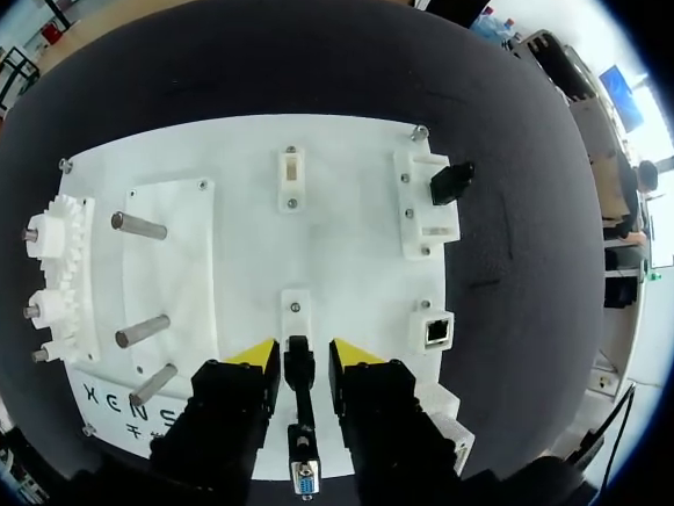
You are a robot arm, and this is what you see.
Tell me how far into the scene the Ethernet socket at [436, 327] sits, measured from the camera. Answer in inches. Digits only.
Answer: 5.0
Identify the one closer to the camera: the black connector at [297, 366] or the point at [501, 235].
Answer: black connector at [297, 366]
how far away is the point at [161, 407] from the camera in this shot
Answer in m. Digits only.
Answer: 0.105
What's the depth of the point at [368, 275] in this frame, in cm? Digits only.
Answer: 13.8
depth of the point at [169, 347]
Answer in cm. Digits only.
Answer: 10.7
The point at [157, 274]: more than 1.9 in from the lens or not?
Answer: yep
